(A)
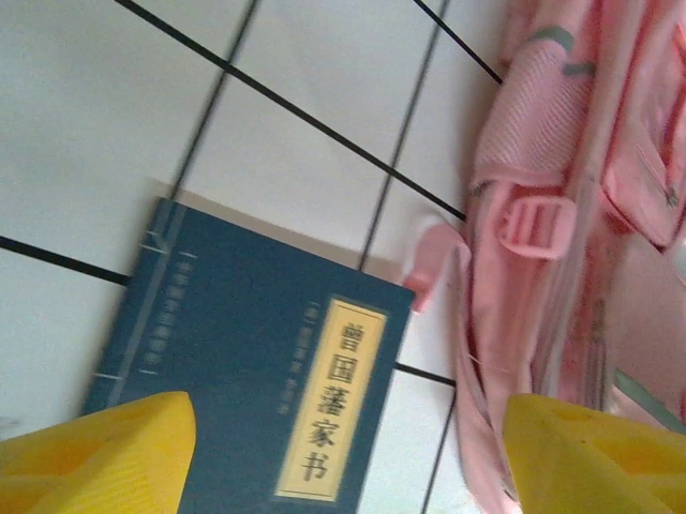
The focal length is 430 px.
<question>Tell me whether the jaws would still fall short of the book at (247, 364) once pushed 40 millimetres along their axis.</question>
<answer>yes</answer>
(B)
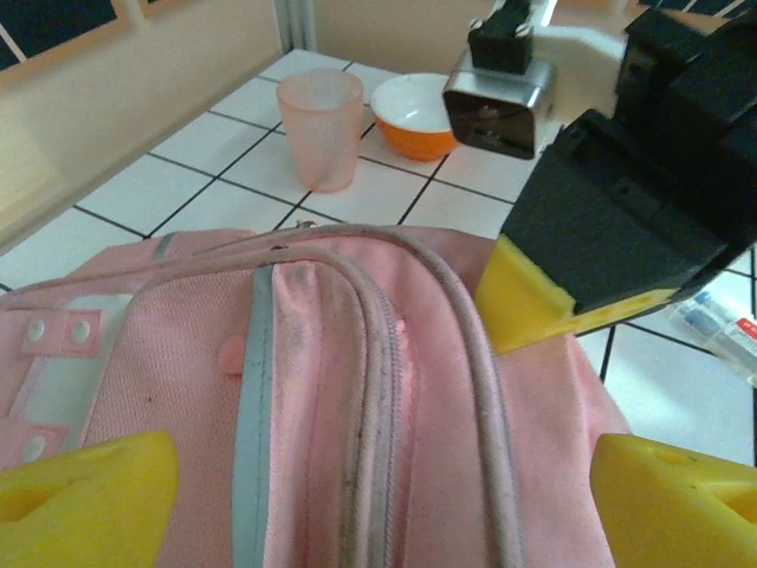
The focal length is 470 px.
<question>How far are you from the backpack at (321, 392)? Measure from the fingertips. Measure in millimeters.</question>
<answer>about 58 millimetres</answer>
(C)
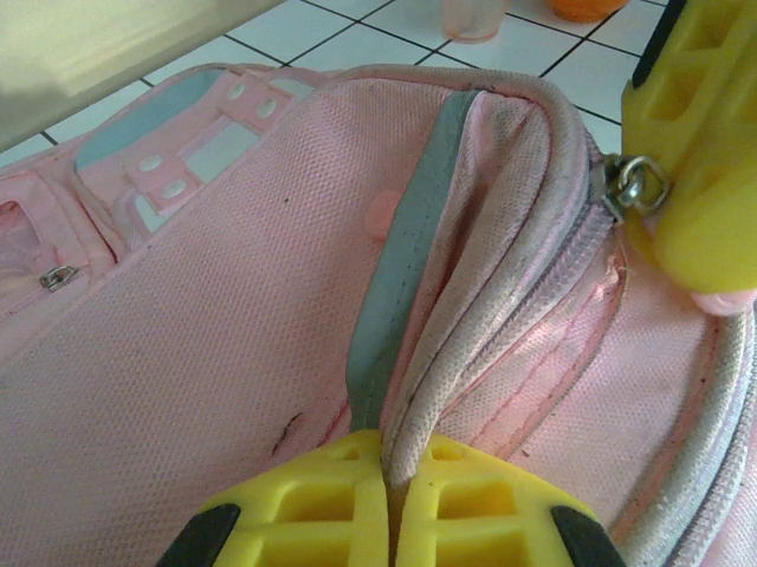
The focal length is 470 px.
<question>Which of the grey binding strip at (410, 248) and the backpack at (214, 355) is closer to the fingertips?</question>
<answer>the grey binding strip</answer>
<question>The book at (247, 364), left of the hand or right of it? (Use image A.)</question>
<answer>left</answer>
